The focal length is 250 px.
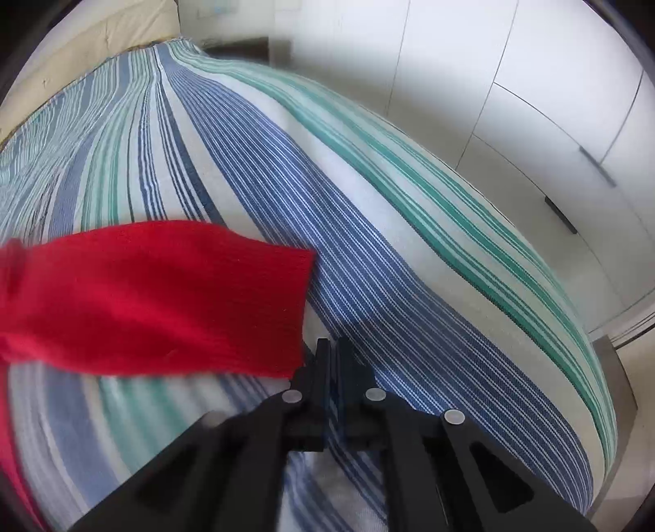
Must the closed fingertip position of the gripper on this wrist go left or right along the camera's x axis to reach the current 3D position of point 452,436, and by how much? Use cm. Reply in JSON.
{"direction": "right", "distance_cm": 3.3}

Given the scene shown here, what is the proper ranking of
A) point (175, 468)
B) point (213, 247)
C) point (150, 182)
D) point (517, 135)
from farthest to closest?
point (517, 135) > point (150, 182) > point (213, 247) > point (175, 468)

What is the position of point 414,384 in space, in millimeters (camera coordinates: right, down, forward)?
(34, 42, 93)

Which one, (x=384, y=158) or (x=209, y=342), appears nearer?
(x=209, y=342)

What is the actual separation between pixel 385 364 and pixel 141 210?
7.54 inches

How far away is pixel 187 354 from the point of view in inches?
3.97

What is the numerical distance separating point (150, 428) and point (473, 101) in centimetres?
92.7

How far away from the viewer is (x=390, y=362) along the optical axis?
0.10m

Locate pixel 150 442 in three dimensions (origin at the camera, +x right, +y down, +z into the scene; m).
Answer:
(-0.090, 0.079, 0.080)

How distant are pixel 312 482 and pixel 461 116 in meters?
0.91

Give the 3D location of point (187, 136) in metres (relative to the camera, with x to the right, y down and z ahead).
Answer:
(-0.130, -0.131, 0.170)

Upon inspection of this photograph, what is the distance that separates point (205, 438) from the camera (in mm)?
55

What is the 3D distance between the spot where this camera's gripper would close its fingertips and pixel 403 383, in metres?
0.04

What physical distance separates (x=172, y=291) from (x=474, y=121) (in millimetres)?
867

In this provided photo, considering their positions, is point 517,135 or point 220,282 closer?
point 220,282

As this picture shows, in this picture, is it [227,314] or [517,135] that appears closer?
[227,314]

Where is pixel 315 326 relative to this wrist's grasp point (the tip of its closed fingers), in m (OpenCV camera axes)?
(-0.008, -0.017, -0.020)

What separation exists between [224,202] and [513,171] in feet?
2.61

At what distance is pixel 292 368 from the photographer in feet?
0.33

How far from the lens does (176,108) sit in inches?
7.83

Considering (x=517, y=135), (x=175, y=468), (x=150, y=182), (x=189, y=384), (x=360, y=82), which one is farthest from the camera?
(x=360, y=82)

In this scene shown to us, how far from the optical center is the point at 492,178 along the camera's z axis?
639 millimetres

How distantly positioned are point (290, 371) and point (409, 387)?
0.166 feet

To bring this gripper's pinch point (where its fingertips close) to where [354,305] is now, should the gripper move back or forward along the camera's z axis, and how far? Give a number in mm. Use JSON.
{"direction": "back", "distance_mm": 21}

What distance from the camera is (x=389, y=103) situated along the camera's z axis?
809mm

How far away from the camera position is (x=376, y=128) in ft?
0.48

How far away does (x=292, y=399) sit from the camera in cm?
7.2
